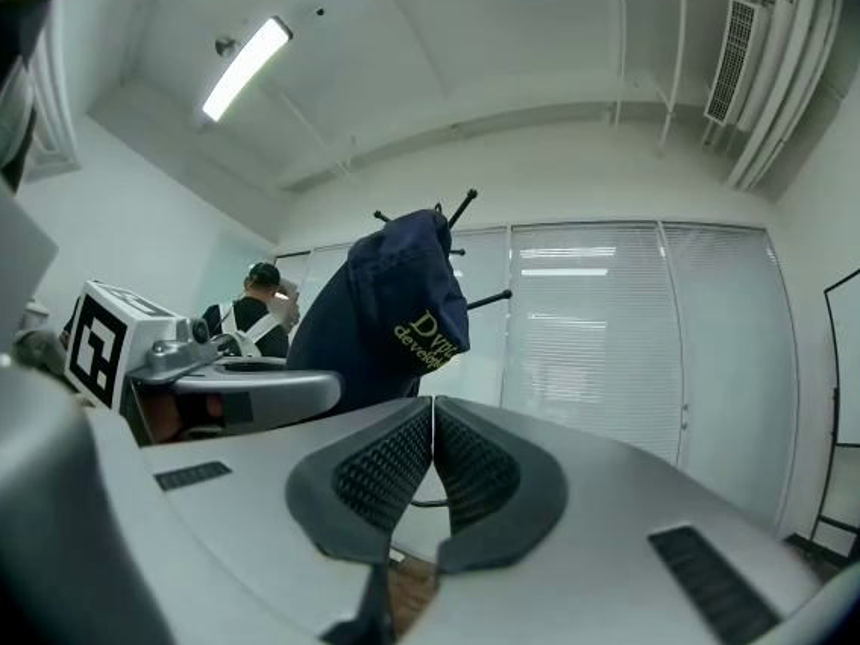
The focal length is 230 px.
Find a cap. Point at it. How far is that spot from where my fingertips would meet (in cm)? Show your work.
Where the fingertips would meet: pixel (422, 398), depth ≈ 10.7 cm
Cap: pixel (392, 308), depth ≈ 14.6 cm
Ahead = object depth − fingertip depth = 14.6 − 10.7 = 3.9 cm
Right of the fingertips ≈ -2.2 cm
Down from the fingertips ≈ -4.1 cm
Total distance = √(ahead² + right² + down²) = √(3.9² + (-2.2)² + (-4.1)²) = 6.1 cm
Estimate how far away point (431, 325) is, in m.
0.151
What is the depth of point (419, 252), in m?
0.147
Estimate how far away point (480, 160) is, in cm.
191.1
